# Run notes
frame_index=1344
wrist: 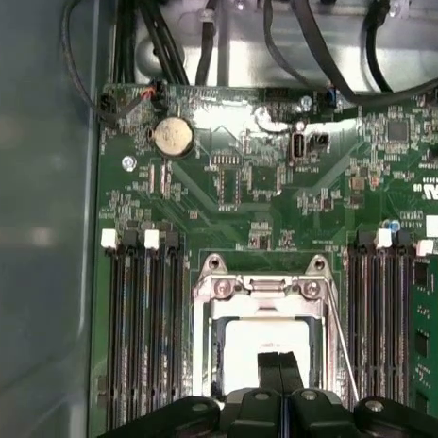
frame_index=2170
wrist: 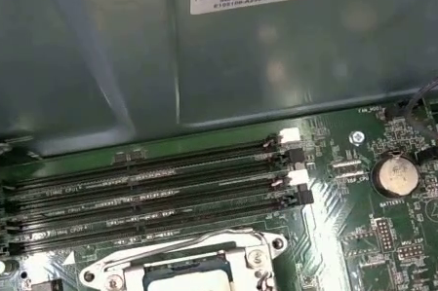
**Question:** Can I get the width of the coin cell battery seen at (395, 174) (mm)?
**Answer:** About 22 millimeters

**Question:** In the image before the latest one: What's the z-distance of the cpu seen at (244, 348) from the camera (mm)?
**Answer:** About 188 millimeters

